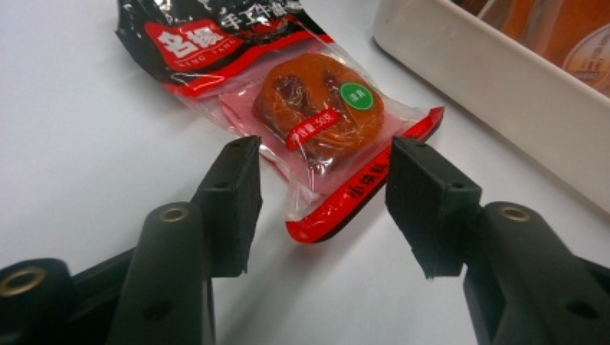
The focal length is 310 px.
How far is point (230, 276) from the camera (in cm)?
8.2
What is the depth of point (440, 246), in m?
0.079
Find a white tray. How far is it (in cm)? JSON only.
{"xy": [543, 109], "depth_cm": 16.1}
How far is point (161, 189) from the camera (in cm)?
12.1
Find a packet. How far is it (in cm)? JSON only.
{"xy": [240, 55], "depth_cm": 15.7}
